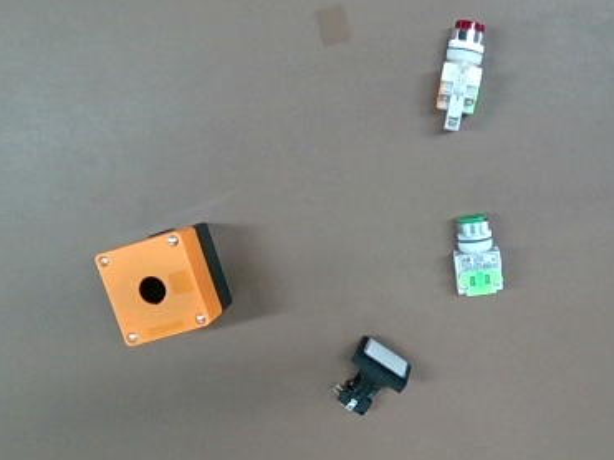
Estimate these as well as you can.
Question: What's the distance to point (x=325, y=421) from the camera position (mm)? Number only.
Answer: 574

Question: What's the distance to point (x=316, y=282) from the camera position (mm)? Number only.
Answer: 555

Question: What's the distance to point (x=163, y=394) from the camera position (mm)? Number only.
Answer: 595

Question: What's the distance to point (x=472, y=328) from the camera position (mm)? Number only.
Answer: 538

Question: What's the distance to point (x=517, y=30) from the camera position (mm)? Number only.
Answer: 497

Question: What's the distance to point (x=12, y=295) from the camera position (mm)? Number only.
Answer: 604

